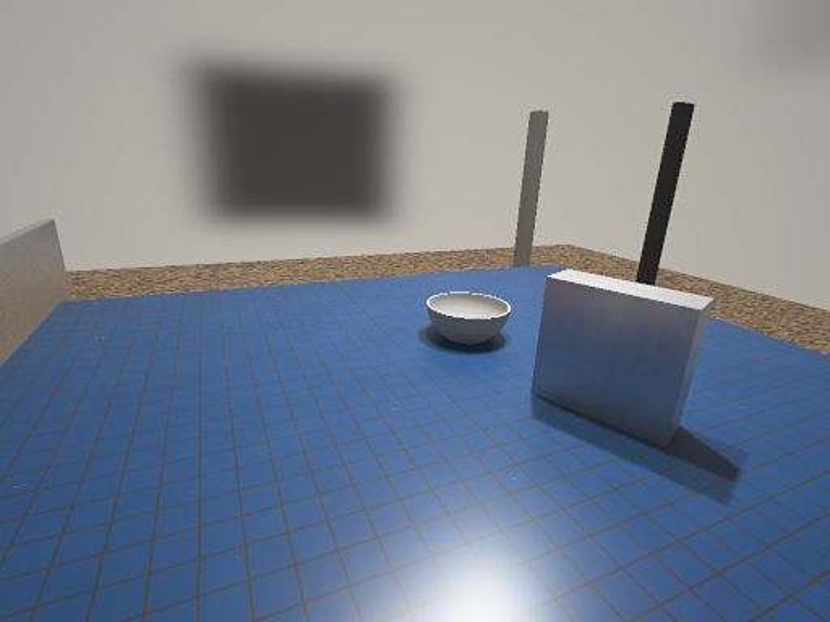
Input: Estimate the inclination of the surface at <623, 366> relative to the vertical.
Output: About 0°
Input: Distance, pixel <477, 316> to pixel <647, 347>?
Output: About 233 mm
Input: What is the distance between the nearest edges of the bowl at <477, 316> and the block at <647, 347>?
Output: About 73 mm
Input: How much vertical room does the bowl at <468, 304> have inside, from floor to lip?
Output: About 33 mm
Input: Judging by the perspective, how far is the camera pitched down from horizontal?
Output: About 19°
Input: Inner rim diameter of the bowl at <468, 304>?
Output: About 86 mm
